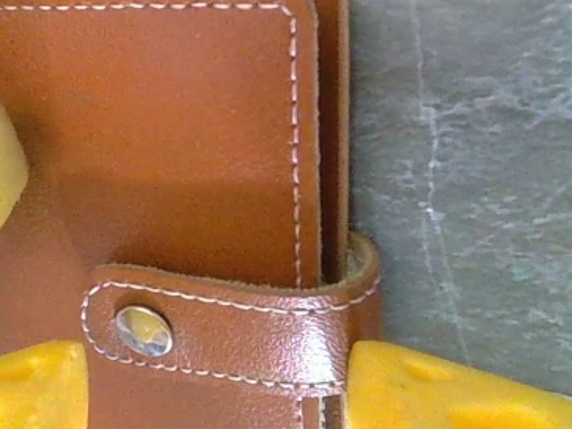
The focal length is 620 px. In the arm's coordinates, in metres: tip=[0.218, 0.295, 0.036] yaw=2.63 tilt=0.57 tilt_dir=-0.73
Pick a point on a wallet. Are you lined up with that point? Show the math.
Wallet: at (176, 238)
Spot straight below the gripper: (219, 370)
Gap right in the picture: about -0.009 m
Gap up in the picture: about 0.019 m
Picture right, in the arm's axes = (cos(yaw), sin(yaw)) = (cos(2.63), sin(2.63)) = (-0.872, 0.490)
Picture up, in the arm's axes = (-sin(yaw), cos(yaw)) = (-0.490, -0.872)
Move = gap right * picture right + gap up * picture up = -0.009 * (-0.872, 0.490) + 0.019 * (-0.490, -0.872) = (-0.001, -0.021) m
Goal = tip + move = (0.218, 0.295) + (-0.001, -0.021) = (0.217, 0.274) m
Length of the move = sqrt((-0.001)^2 + (-0.021)^2) = 0.021 m
Lined up (within 0.02 m)? 0.021 >= 0.02, so no
